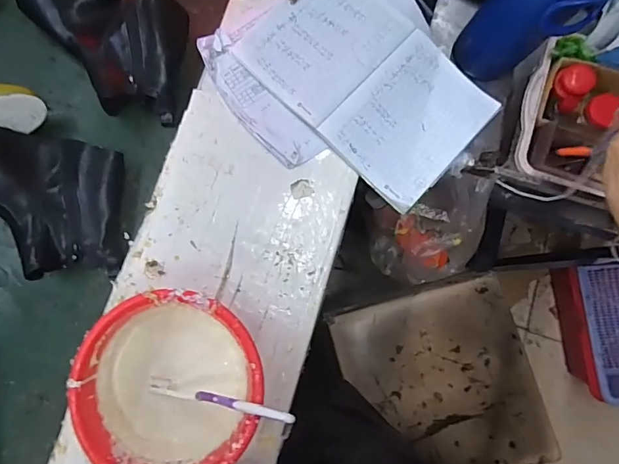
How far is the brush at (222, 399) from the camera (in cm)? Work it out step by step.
Opposite edges: (149, 384), (295, 418)
Physical span parallel to the image plane ≈ 15.7 cm
Span in the image = √((295 - 149)² + (418 - 384)²) = 150 px
Focal length ≈ 430 px
Depth = focal length × physical span / span in the image = 430 × 15.7 / 150 = 45.0 cm
